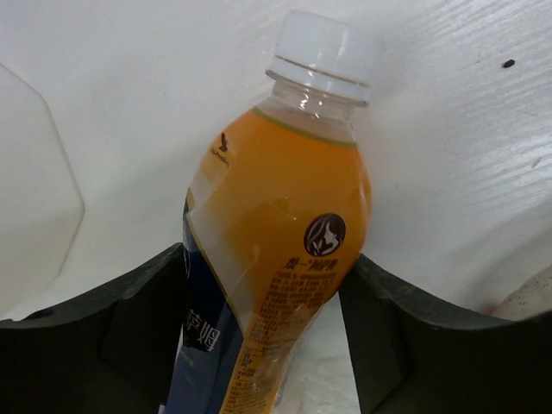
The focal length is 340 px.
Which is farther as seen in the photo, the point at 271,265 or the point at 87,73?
the point at 87,73

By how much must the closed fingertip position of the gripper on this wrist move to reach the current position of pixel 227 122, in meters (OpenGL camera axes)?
(-0.018, 0.057, -0.005)

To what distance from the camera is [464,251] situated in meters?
0.144

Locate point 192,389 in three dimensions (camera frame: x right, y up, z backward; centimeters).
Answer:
(-3.2, -6.6, -12.5)

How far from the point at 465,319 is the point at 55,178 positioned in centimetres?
19.9

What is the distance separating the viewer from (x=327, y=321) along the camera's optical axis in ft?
0.573

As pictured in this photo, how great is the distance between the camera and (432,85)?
127 millimetres

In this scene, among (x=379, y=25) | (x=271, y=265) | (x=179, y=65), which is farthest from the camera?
(x=179, y=65)

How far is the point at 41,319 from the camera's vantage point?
0.068 m

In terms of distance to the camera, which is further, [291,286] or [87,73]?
[87,73]

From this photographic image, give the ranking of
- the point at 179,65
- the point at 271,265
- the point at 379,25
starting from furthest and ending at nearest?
the point at 179,65
the point at 379,25
the point at 271,265

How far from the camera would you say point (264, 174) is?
0.095m

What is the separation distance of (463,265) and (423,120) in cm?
6.5

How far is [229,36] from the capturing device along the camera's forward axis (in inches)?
5.59

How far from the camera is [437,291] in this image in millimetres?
153

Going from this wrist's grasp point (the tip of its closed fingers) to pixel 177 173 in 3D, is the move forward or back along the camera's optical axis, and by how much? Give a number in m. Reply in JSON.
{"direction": "forward", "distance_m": 0.022}

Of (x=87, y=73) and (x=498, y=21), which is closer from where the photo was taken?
(x=498, y=21)

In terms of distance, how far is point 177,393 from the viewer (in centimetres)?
13.1

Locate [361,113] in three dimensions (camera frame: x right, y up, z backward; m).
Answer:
(0.034, 0.040, -0.137)

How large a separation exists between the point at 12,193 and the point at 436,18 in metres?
0.194

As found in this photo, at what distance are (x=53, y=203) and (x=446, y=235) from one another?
0.195 meters

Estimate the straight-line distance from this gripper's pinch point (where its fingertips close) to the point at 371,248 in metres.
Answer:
0.049

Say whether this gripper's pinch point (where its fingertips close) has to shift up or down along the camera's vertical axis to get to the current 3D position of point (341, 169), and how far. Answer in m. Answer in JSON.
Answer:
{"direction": "up", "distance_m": 0.029}

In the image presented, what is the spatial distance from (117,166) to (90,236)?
52mm

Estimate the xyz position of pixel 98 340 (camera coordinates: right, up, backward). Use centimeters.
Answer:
(-3.9, -2.8, -7.2)

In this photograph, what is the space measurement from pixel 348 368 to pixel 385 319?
111mm

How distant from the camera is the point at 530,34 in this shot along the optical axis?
0.114 metres
